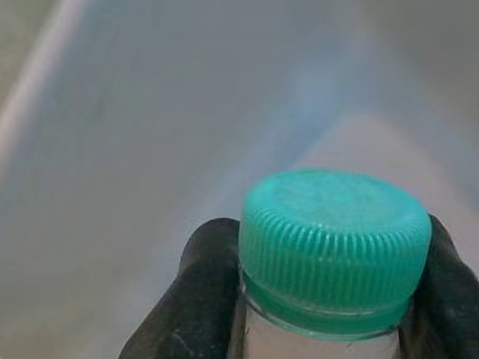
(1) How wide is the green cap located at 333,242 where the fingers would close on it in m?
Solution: Approximately 0.028 meters.
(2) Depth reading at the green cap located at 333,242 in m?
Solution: Approximately 0.063 meters.
